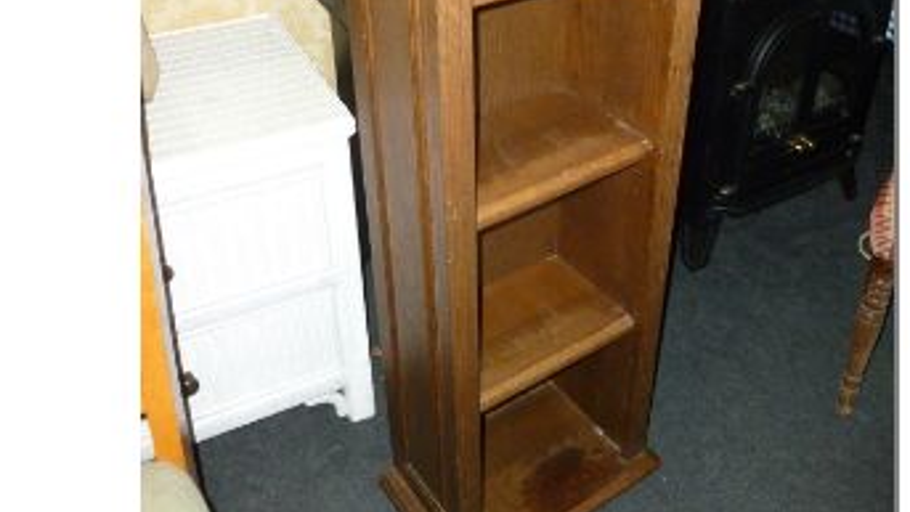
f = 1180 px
How long is the white chest of drawers at [256, 224] in reality? Roughly is fine. 0.6 m.
quick check: the white chest of drawers at [256, 224] or the bookcase side panel closer to cam? The bookcase side panel.
Please determine how far apart the bookcase side panel at [407, 126] and the white chest of drawers at [256, 224] are. Roughly is fine. 0.5 m.
